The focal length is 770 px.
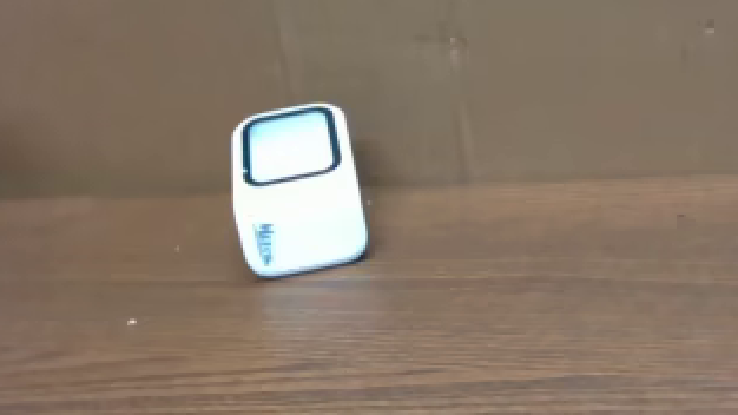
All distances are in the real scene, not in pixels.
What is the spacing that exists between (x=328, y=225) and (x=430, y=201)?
0.122 metres

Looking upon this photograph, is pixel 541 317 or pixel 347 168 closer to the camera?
pixel 541 317

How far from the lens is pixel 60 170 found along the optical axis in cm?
81.4

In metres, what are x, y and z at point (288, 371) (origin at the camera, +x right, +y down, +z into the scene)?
(-0.046, 0.096, 0.449)

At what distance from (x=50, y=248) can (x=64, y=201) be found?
11.9cm

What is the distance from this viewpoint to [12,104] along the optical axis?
2.613ft

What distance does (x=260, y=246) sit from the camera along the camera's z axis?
0.546m

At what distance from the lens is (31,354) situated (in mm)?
523

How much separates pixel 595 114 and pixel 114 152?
0.469 meters

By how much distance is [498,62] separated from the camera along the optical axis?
602 millimetres

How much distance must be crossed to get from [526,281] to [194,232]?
307 millimetres

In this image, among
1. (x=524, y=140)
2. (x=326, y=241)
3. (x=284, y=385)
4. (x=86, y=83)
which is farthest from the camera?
(x=86, y=83)

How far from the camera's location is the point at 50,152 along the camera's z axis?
807 mm

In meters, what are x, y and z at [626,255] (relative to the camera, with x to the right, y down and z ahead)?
(0.170, 0.032, 0.497)

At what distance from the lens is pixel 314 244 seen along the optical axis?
21.52 inches

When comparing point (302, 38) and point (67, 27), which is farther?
point (67, 27)

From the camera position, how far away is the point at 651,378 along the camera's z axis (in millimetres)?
383

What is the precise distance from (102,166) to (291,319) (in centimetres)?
38.1

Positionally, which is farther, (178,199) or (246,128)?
(178,199)

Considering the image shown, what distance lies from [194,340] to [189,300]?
0.189 feet

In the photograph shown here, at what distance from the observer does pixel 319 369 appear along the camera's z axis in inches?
17.56

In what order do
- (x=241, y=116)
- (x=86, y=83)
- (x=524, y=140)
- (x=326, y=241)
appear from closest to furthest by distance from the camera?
(x=326, y=241), (x=524, y=140), (x=241, y=116), (x=86, y=83)

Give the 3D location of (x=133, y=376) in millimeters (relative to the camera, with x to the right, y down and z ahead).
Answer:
(-144, 103, 475)
